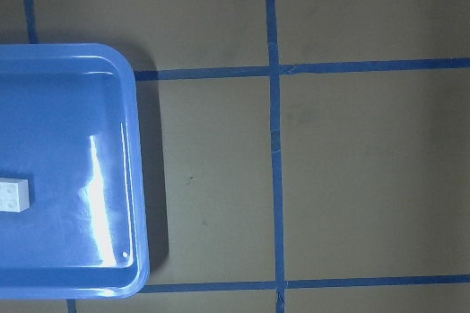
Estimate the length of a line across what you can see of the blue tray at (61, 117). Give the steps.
True size ≈ 26.4 cm
Edge pixels: (65, 44), (65, 297)
Apparent size = 297 − 44 = 253 px
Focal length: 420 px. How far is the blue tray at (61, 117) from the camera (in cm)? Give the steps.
Depth = focal length × true size ÷ apparent size = 420 × 26.4 ÷ 253 = 43.8 cm
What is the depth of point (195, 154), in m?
0.45
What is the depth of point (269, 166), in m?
0.45
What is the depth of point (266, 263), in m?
0.47
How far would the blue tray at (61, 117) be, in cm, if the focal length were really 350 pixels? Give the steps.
Depth = focal length × true size ÷ apparent size = 350 × 26.4 ÷ 253 = 36.5 cm
